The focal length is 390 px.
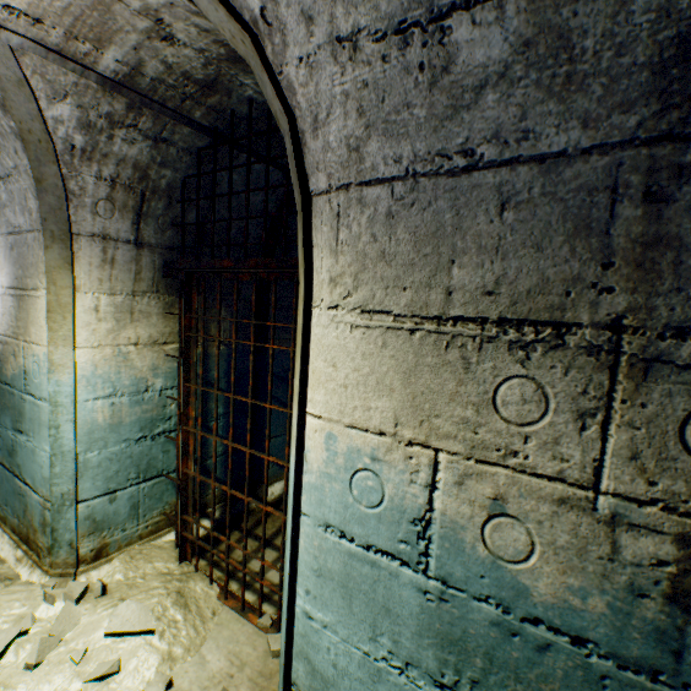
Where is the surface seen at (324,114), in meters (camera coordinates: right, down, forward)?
(-0.06, -0.62, 1.07)

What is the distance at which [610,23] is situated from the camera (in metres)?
0.73

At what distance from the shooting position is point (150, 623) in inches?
80.8

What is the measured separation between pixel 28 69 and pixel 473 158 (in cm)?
205

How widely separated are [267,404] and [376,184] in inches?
57.5

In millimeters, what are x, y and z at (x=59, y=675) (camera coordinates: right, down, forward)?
(-1412, 1627, 1842)

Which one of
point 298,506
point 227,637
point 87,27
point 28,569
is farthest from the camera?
point 28,569

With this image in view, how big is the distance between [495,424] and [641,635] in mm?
475

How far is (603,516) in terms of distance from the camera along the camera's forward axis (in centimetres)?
81

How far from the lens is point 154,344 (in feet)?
8.85

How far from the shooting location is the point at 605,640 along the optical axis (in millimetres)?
820

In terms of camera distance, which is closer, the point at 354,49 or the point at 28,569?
the point at 354,49

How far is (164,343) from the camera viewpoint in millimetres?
2763

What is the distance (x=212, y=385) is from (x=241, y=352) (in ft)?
1.31

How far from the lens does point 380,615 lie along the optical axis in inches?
43.5

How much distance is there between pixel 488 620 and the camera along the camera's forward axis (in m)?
0.95

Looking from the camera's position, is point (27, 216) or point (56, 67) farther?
point (27, 216)

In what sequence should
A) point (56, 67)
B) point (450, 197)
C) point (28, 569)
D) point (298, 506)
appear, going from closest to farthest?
point (450, 197), point (298, 506), point (56, 67), point (28, 569)

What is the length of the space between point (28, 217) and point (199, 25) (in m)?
1.49

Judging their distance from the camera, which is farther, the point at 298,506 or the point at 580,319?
the point at 298,506

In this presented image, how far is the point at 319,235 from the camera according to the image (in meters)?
1.16

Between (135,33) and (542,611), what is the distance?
2520mm

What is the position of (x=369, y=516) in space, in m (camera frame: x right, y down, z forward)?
(0.07, 0.49, 1.11)
